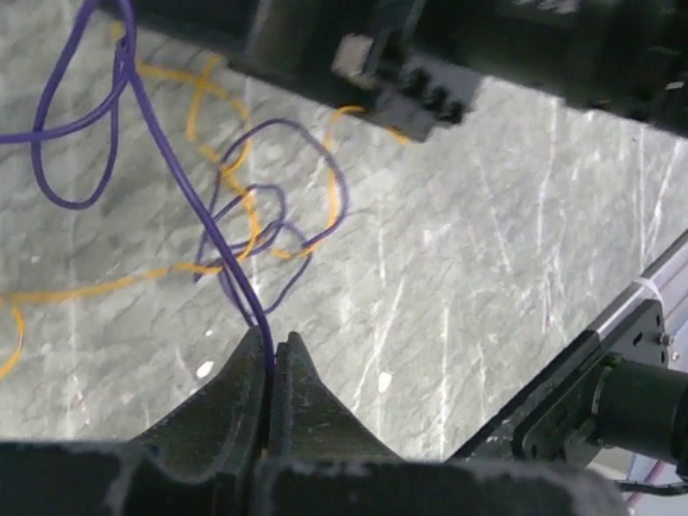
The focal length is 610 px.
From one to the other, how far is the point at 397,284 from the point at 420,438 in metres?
0.091

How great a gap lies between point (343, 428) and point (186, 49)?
0.194 metres

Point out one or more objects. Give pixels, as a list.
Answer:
- purple wire (148,113)

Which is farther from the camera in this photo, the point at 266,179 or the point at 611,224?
the point at 611,224

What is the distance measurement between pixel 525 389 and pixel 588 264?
10.4 centimetres

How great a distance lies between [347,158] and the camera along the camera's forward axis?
292 mm

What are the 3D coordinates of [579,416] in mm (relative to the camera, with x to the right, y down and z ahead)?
(164, 111, 430)

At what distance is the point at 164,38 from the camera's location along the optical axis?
23.0cm

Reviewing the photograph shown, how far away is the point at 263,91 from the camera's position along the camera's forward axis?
0.851 ft

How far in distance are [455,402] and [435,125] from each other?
0.688ft

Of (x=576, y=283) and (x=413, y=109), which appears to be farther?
(x=576, y=283)

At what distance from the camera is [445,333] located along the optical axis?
349 millimetres

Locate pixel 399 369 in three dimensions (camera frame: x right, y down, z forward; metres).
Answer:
(0.029, 0.060, 0.326)

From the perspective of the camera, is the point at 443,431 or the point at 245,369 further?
the point at 443,431

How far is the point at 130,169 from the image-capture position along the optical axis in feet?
0.736

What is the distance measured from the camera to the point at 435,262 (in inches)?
13.32

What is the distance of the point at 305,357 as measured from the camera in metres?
0.123

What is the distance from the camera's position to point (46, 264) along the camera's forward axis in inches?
8.15
